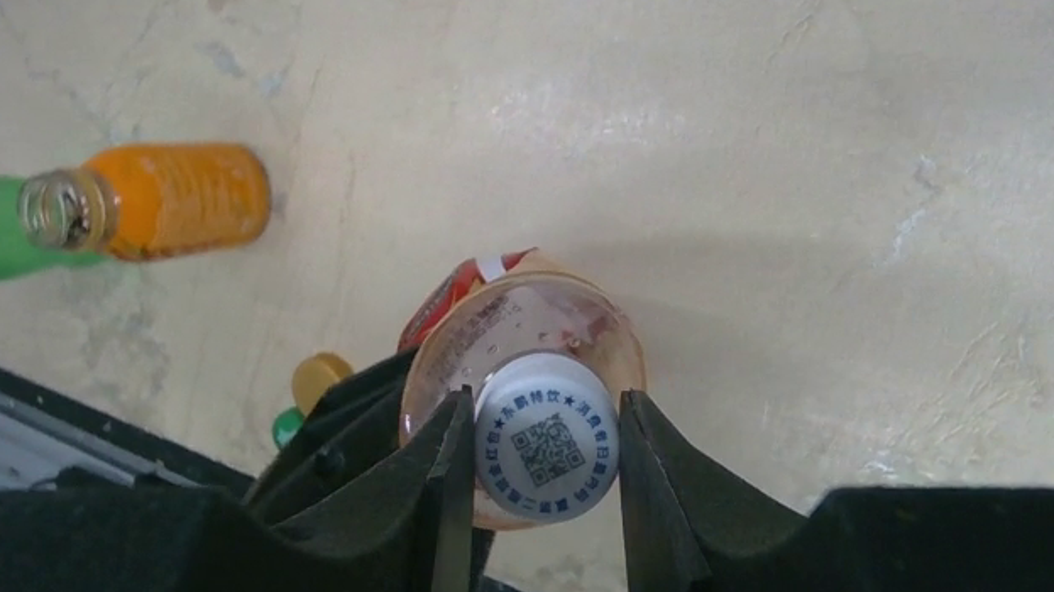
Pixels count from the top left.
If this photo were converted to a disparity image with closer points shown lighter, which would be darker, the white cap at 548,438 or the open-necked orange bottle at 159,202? the open-necked orange bottle
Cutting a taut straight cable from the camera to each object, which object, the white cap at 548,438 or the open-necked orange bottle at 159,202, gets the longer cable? the open-necked orange bottle
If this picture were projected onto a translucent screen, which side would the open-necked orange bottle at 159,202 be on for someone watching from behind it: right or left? right
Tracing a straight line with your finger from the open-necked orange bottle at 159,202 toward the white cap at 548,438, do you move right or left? right
